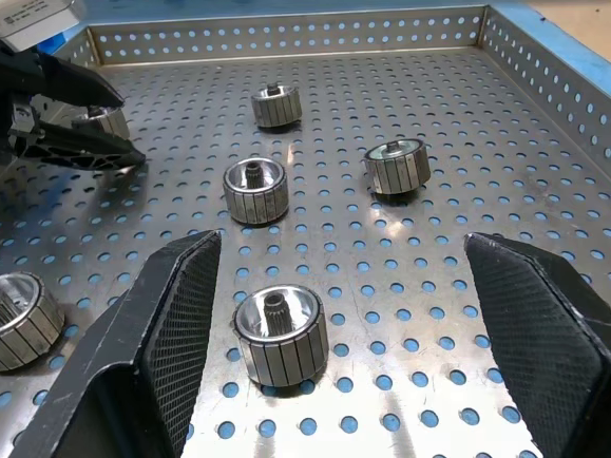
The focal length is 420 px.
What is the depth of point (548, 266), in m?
0.08
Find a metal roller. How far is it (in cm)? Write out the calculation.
Position in the image: (279, 321)
Endpoints: (240, 342), (325, 328)
Size in pixels = √((325 − 240)² + (342 − 328)²) = 86 px
True size ≈ 3.2 cm
Depth = focal length × true size ÷ size in pixels = 420 × 3.2 ÷ 86 = 15.6 cm
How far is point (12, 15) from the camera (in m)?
0.17
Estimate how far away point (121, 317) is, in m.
0.07
